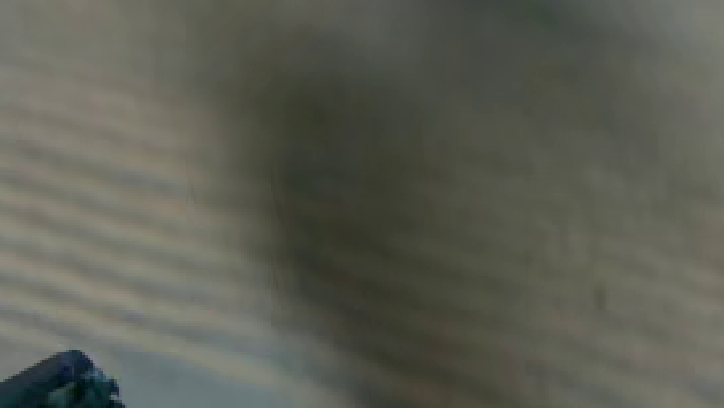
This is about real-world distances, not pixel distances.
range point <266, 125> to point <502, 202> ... 8.2 cm.
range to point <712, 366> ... 27.5 cm.
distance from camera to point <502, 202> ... 28.7 cm.
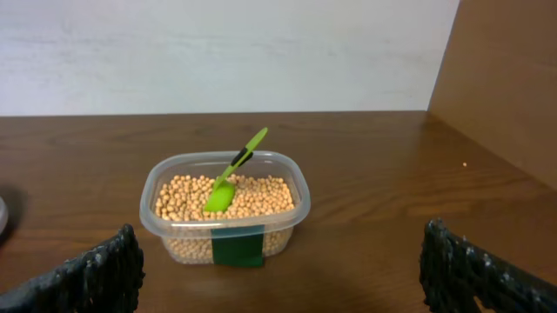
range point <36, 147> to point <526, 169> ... 81.2 cm.
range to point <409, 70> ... 63.9 cm.
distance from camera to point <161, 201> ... 27.2 cm.
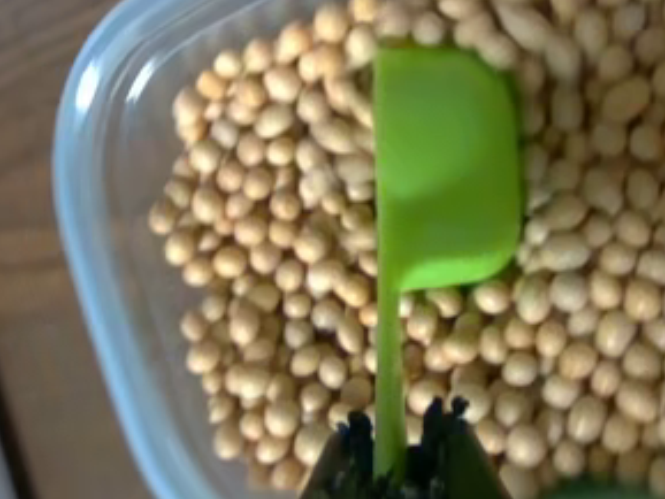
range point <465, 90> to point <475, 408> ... 5.7 cm.
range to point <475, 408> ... 13.5 cm.
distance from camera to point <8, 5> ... 25.0 cm.
